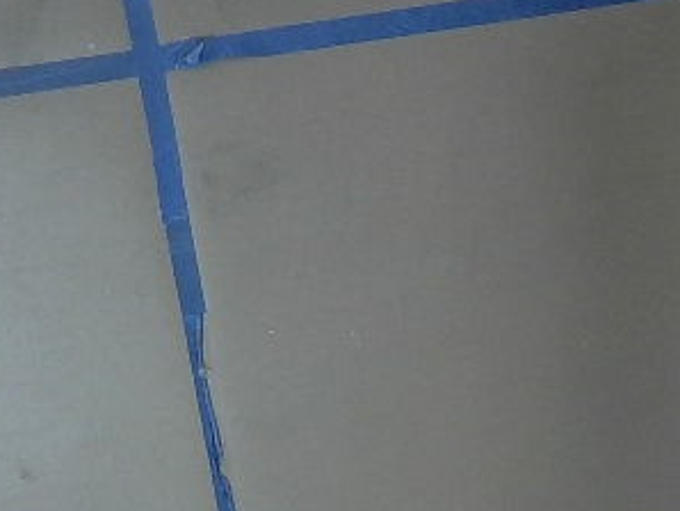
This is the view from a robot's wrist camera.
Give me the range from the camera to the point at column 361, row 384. 45 centimetres
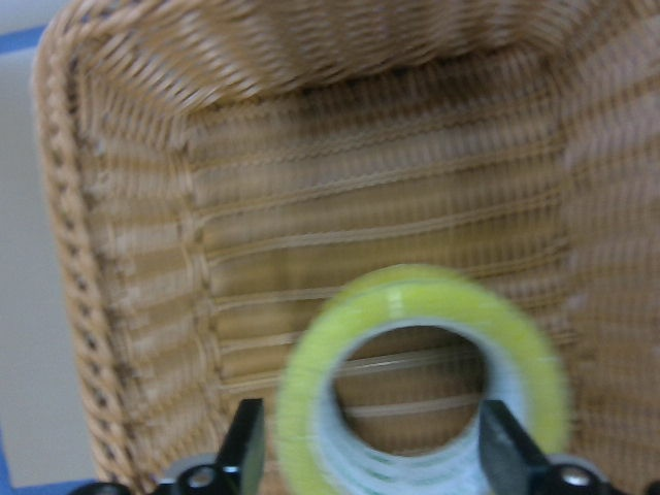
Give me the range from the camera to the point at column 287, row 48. 21 centimetres
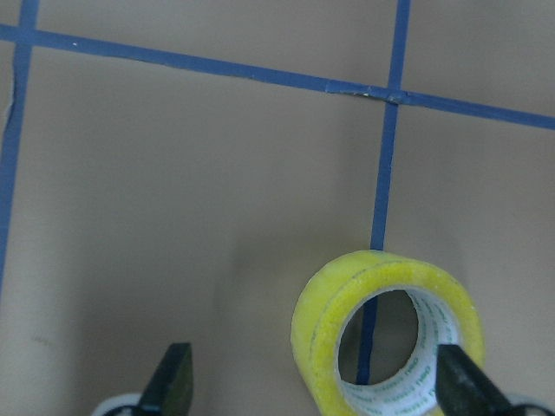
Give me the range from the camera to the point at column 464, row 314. 24 centimetres
